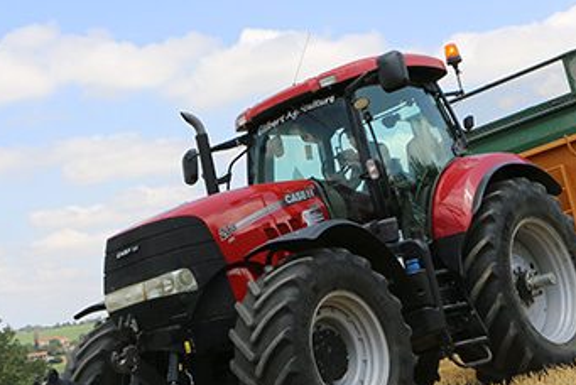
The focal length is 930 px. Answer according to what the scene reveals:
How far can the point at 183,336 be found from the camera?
5.41 metres

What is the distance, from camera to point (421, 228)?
6.59m

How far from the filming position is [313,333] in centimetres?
526

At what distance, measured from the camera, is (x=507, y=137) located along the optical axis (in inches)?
352

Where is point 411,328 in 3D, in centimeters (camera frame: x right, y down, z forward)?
(77, 85, 598)

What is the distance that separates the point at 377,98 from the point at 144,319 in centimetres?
236

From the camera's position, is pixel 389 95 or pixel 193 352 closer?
pixel 193 352

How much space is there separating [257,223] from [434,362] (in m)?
1.71

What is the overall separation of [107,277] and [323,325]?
1.40 meters

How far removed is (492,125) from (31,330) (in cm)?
7206

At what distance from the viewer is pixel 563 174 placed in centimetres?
842

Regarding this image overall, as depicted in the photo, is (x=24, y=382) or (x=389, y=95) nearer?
(x=389, y=95)

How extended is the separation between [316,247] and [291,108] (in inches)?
63.1

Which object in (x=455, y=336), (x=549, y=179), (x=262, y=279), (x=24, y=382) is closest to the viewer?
(x=262, y=279)

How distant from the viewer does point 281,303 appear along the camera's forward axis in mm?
4877

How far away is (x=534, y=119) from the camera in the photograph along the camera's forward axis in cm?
872

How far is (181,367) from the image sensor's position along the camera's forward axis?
5521mm

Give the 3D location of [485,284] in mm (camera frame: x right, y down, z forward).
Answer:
(1312, 608, 6332)

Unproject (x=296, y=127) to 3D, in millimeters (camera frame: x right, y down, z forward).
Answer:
(59, -467, 6680)

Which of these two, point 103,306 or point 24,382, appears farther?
point 24,382

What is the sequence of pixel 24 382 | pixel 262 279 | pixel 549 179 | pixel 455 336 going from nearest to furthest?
pixel 262 279 → pixel 455 336 → pixel 549 179 → pixel 24 382

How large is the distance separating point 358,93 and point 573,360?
2439 mm

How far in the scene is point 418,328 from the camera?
5.95 meters
